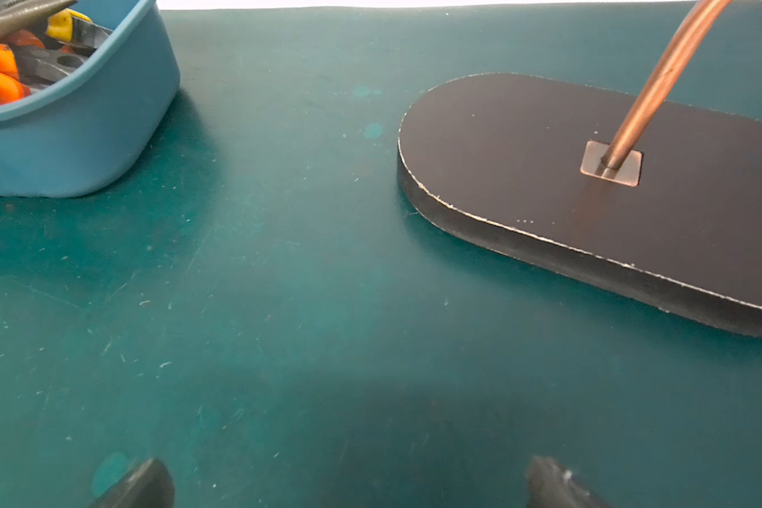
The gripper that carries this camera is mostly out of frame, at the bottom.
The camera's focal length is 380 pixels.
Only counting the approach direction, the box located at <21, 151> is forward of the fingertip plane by 5.8 inches.
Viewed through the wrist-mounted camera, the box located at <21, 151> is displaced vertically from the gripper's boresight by 2.0 inches up.
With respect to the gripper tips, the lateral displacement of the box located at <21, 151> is 6.9 inches to the left.
